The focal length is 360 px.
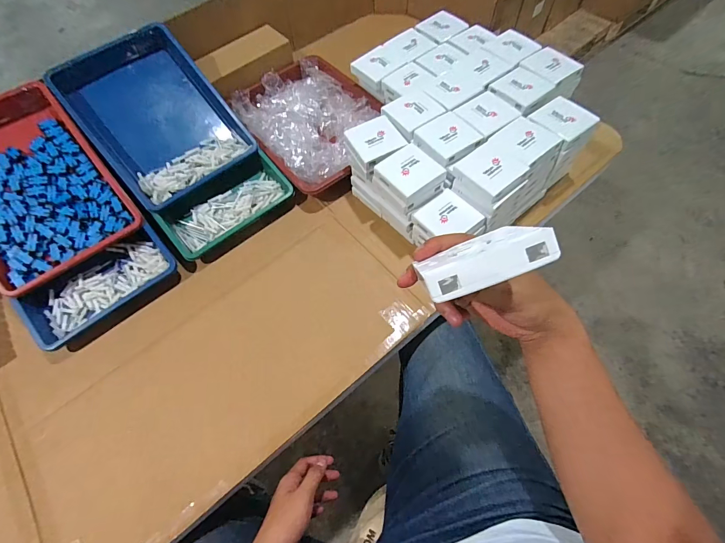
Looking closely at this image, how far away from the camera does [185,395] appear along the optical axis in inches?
21.91

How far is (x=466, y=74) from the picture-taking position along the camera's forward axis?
681 mm

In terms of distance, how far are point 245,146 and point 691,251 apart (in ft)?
5.29

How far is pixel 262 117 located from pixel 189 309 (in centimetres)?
43.4

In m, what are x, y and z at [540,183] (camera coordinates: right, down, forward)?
(0.322, -0.159, 0.643)

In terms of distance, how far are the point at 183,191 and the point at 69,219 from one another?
195 mm

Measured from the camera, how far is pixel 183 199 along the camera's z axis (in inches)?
26.32

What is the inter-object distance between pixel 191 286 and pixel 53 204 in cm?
27.9

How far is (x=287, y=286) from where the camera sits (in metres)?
0.64

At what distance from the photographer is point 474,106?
0.63 meters

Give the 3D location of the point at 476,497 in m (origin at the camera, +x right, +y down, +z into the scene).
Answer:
(0.134, 0.268, 0.421)

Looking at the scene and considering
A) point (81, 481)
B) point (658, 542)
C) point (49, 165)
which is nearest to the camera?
point (658, 542)

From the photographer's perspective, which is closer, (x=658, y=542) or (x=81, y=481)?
(x=658, y=542)

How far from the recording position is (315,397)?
545mm

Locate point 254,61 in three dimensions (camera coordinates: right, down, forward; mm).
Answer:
(-242, -471, 795)

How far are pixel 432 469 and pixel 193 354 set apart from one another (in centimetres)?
40.3

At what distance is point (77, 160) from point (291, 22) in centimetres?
59.2

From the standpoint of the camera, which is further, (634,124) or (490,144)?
(634,124)

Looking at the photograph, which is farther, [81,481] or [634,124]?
[634,124]

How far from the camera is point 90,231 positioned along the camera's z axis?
0.63 m

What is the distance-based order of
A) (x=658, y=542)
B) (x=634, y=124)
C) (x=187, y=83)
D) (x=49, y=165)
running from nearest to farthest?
(x=658, y=542) < (x=49, y=165) < (x=187, y=83) < (x=634, y=124)

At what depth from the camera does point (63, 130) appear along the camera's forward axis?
648mm

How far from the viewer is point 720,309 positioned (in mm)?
1301
